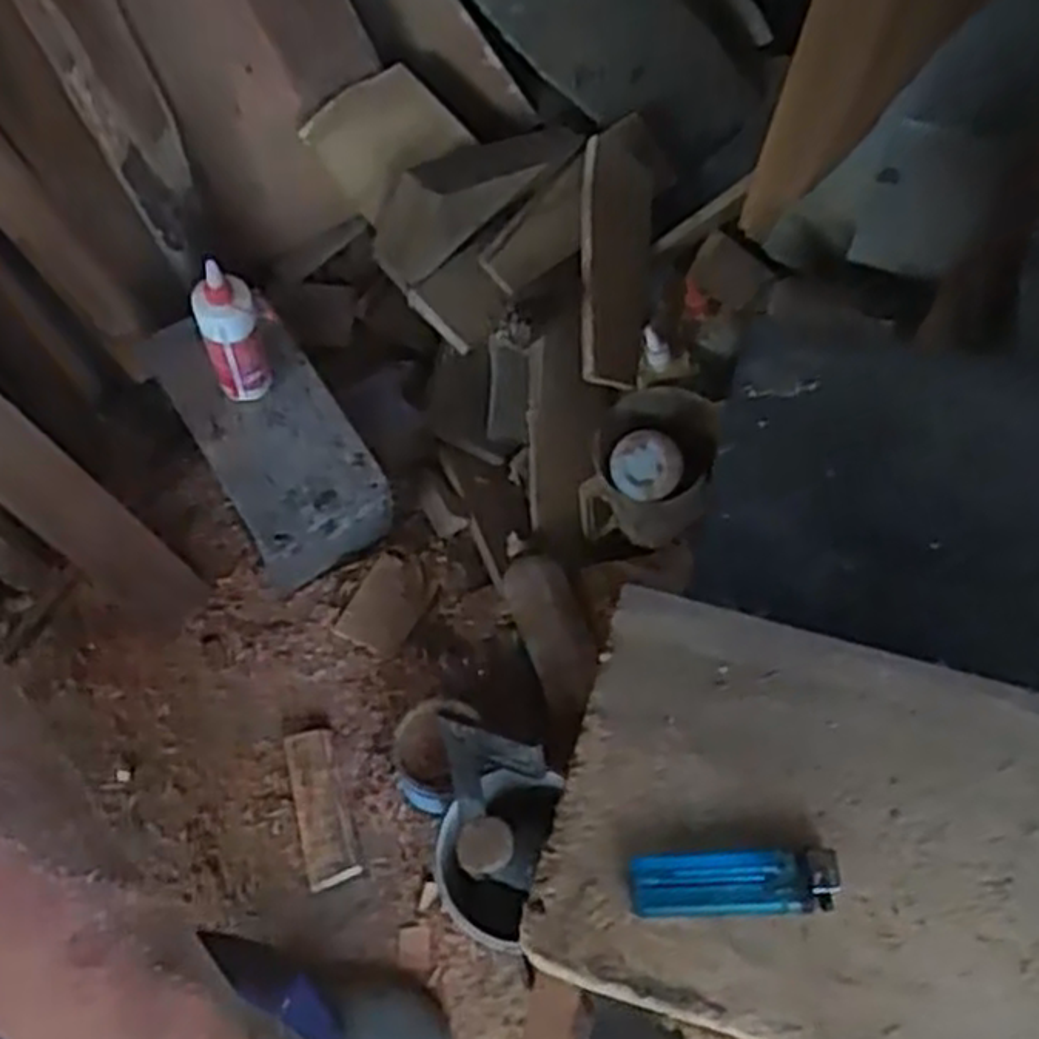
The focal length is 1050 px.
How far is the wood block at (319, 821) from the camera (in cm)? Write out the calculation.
Opposite edges: (302, 731), (336, 886)
Real span: about 19.2 cm
Apparent span = sqrt((336 - 302)^2 + (886 - 731)^2) = 159 px
Distance from the camera = focal length * real span / apparent span = 1050 * 19.2 / 159 = 126.8 cm
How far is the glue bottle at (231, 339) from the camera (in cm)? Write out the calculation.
Opposite edges: (210, 258), (250, 402)
Real span: about 17.9 cm
Apparent span = sqrt((250 - 210)^2 + (402 - 258)^2) = 149 px
Distance from the camera = focal length * real span / apparent span = 1050 * 17.9 / 149 = 126.1 cm
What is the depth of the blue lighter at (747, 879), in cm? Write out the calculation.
Opposite edges: (629, 886), (841, 879)
Real span: about 8.3 cm
Apparent span = sqrt((841 - 629)^2 + (886 - 879)^2) = 212 px
Distance from the camera = focal length * real span / apparent span = 1050 * 8.3 / 212 = 41.1 cm
